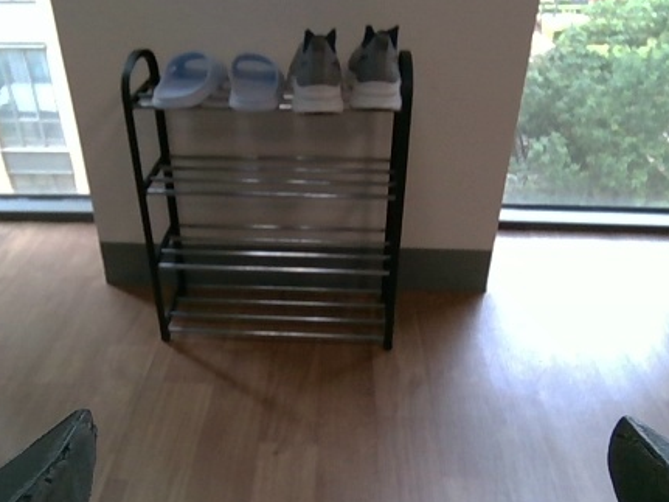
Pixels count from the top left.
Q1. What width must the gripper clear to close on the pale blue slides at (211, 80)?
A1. Roughly 0.10 meters.

